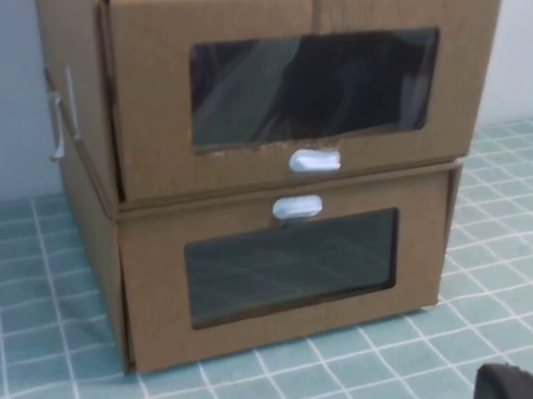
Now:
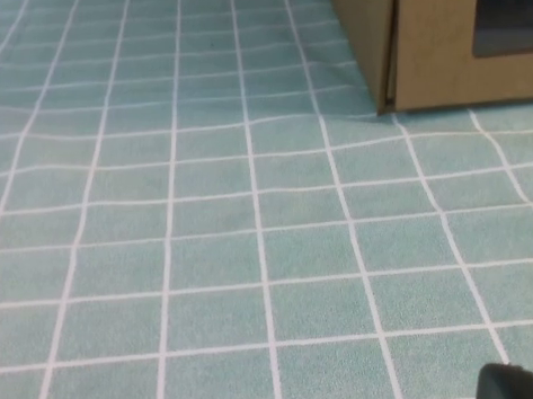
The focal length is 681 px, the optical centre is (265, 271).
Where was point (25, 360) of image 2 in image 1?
out of view
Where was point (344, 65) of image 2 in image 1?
[95, 320]
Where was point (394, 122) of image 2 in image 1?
[139, 381]
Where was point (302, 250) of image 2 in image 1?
out of view
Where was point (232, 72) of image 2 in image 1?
out of view
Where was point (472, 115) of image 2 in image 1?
[201, 368]
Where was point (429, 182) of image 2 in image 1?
out of view
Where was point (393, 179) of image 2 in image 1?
out of view
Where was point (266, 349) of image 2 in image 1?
out of view
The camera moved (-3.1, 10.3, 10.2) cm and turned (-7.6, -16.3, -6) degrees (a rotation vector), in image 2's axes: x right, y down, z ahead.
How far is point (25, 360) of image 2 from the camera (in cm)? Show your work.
Same point in image 1: out of view, so can't triangulate
Estimated depth ≈ 29.2 cm
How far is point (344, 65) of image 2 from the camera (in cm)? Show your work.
Same point in image 1: (95, 320)
Lens distortion: small
Corrected for the turn = (95, 320) rotated by (7.6, 16.3, 6) degrees = (293, 221)
Disparity in y = 221 − 65 = 156 px
Pixels from centre = 221 − 271 = -50 px
Depth = (focal length × move down − pixels from centre × move ahead) ÷ disparity = (681 × 10.3 − (-50) × 10.2) ÷ 156 = (7014.3 − (-510)) ÷ 156 = 7524.3 ÷ 156 = 48.2 cm
